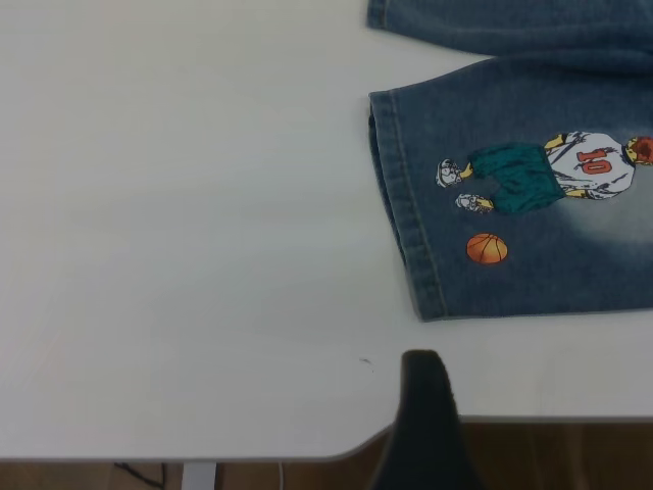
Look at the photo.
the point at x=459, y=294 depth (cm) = 38.6
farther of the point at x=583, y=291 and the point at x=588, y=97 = point at x=588, y=97
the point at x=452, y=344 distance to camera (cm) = 37.0
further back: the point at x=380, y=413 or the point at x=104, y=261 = point at x=104, y=261
